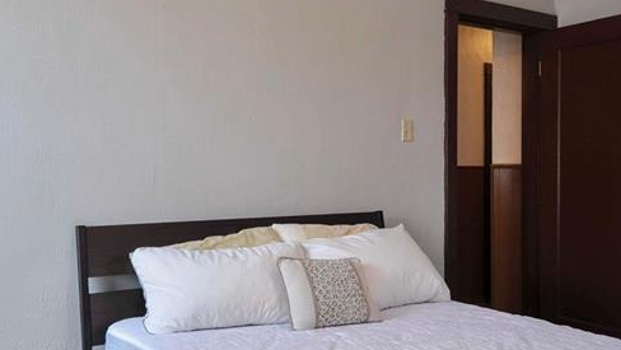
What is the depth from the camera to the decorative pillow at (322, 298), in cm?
232.6
